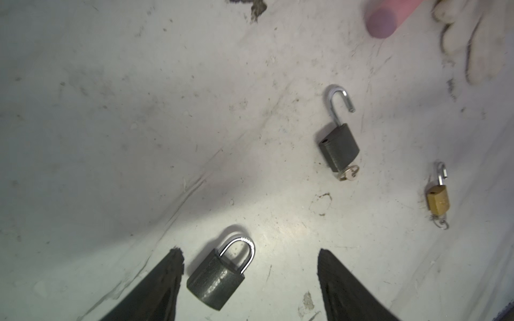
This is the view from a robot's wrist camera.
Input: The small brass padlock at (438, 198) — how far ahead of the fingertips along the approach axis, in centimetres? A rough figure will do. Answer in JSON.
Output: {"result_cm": 10}
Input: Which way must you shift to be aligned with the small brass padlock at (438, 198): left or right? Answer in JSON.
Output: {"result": "right"}
